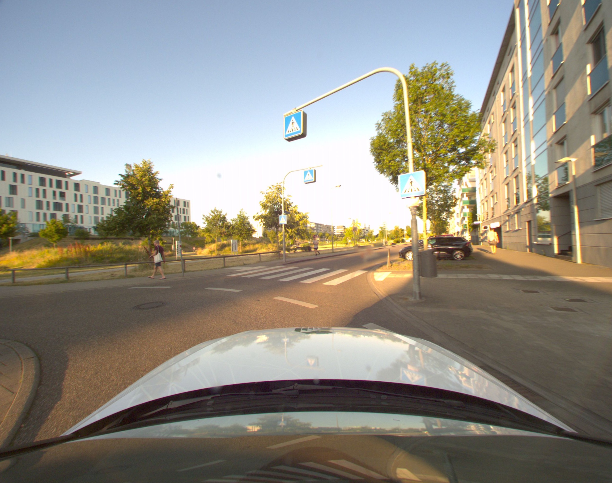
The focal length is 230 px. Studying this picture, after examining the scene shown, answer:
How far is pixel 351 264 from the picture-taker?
14.3 metres

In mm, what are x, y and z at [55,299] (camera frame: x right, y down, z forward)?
(-7831, 1796, 7031)

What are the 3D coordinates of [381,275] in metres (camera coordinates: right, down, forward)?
(3.03, 1.46, 9.69)

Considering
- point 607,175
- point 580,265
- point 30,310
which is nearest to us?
point 30,310

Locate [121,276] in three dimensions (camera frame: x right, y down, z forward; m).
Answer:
(-9.38, 1.78, 11.38)

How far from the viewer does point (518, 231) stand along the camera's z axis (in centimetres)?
1807

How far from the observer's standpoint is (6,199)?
2419 inches

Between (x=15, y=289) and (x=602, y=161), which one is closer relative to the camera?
(x=602, y=161)

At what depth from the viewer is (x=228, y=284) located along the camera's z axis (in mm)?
8435

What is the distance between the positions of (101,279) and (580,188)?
72.0 ft

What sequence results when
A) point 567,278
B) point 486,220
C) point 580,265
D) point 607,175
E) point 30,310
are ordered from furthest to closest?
point 486,220 → point 580,265 → point 607,175 → point 567,278 → point 30,310

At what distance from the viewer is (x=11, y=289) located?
9283 mm

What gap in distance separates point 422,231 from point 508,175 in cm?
1552

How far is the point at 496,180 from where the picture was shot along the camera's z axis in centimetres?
2452

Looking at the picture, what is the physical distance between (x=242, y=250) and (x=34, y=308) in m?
36.4

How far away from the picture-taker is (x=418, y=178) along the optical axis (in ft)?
18.6

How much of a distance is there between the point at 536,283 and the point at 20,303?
14.8 meters

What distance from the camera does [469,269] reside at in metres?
9.36

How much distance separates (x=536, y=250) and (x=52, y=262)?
35.9 meters

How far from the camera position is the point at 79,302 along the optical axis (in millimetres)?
6511

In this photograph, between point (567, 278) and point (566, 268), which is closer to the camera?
point (567, 278)

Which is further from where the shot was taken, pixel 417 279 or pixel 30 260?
pixel 30 260

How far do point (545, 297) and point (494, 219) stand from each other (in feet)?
87.2
